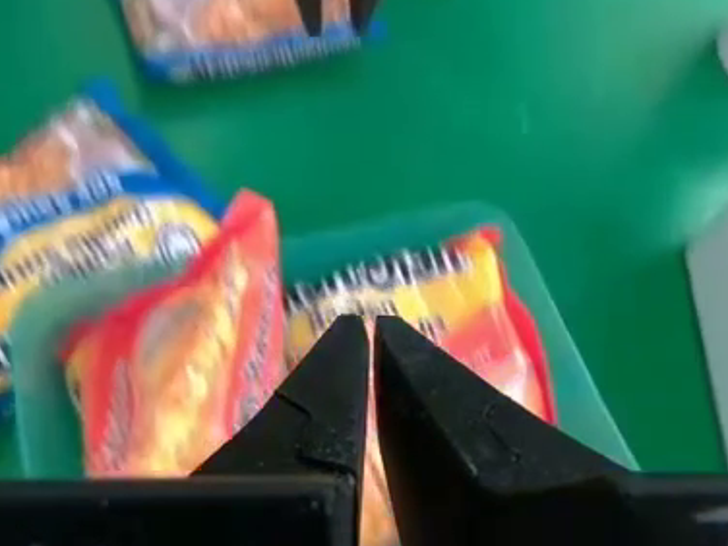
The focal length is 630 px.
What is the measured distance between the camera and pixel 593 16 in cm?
43.7

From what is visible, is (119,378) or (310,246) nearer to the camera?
(119,378)

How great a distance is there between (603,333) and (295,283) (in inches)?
6.47

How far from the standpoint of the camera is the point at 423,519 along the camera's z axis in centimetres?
7.8

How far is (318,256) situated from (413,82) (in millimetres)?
172

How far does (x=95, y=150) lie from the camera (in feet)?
0.880

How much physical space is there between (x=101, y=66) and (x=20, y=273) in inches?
6.22

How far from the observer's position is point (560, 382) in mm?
240

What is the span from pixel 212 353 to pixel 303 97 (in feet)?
0.675

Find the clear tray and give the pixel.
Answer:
(562, 378)

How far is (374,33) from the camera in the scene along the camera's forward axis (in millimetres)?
383

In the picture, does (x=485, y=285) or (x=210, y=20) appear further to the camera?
(x=210, y=20)

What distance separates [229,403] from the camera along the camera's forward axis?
18.8 cm

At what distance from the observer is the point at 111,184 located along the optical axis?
25.8 centimetres

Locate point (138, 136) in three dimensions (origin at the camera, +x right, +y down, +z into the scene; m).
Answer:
(-0.109, -0.066, 0.292)

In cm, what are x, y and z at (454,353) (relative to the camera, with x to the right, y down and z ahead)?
(3.3, 2.9, 23.4)

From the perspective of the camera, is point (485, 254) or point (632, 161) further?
point (632, 161)

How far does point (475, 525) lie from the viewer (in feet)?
0.198
